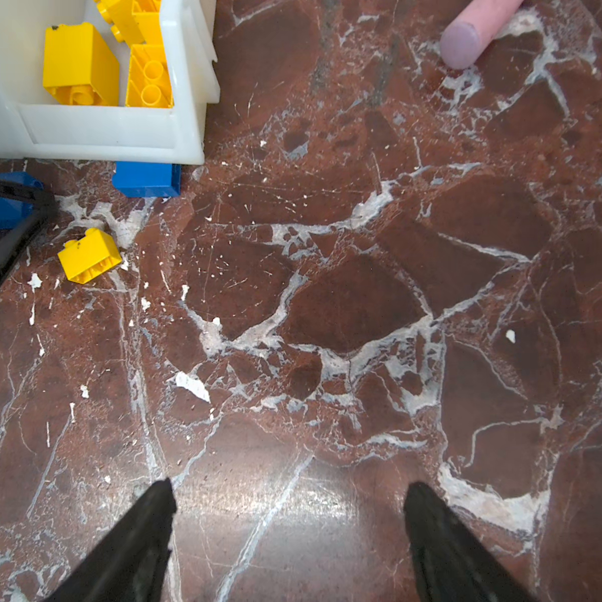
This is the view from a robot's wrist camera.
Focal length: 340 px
Question: If someone crossed the blue lego located at (x=141, y=180) over to the gripper's opposite side, would it move left or right as seen by the camera?
Options: left | right
Answer: right

Question: In a coordinate system for this image where y increases upward, would the blue lego located at (x=141, y=180) get a lower y value than the yellow brick located at (x=81, y=65)?
Options: yes | no
Answer: yes

Question: After a quarter turn to the right, which edge would the blue lego located at (x=141, y=180) be closer to, the top or bottom?
Options: bottom | top
Answer: top

